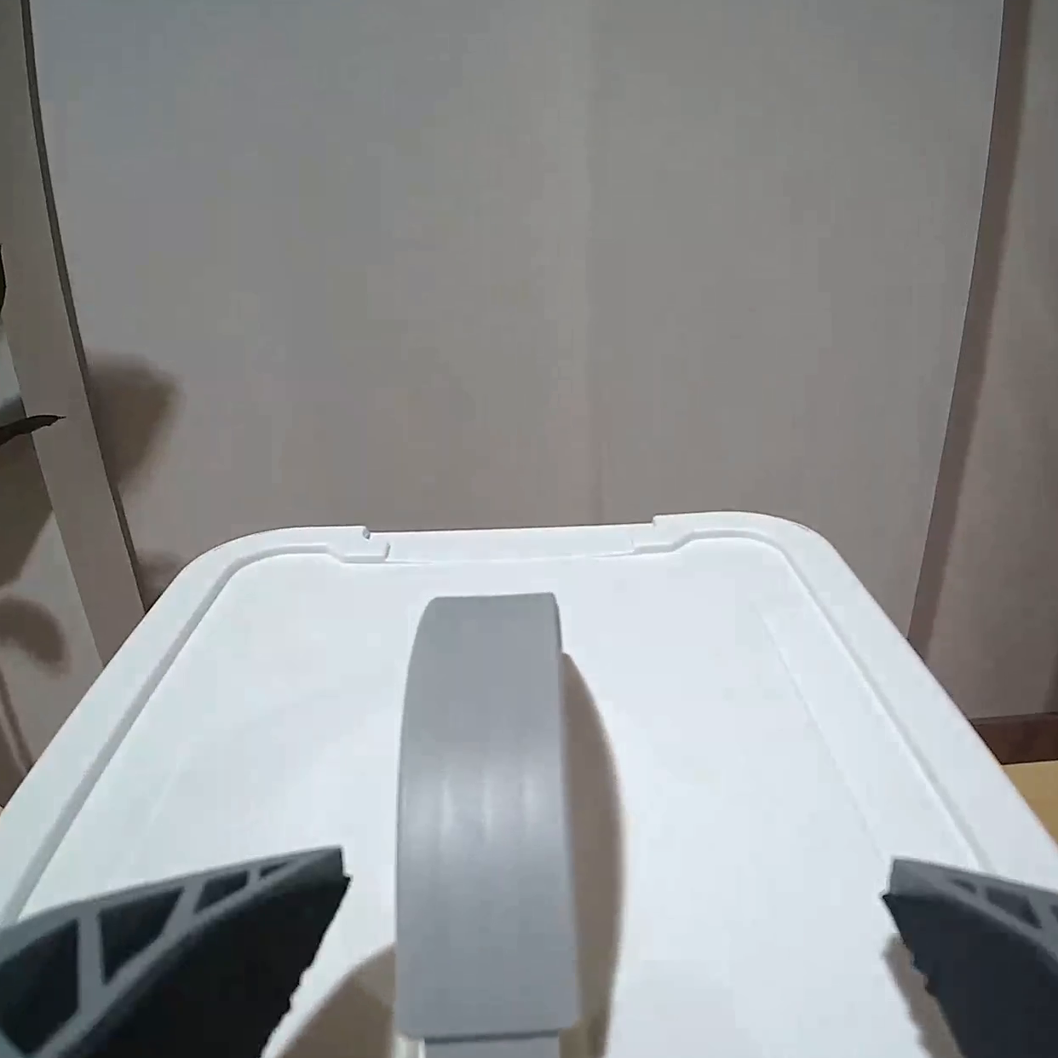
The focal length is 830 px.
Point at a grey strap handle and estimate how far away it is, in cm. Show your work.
Location: (481, 814)
Opposite edges: (396, 877), (573, 869)
Size in pixels = sqrt((573 - 396)**2 + (877 - 869)**2) = 177 px
Real size ~ 2.4 cm
Distance = focal length * real size / size in pixels = 830 * 2.4 / 177 = 11.3 cm
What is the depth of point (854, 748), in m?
0.194
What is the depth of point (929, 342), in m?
1.137
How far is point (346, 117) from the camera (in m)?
1.067
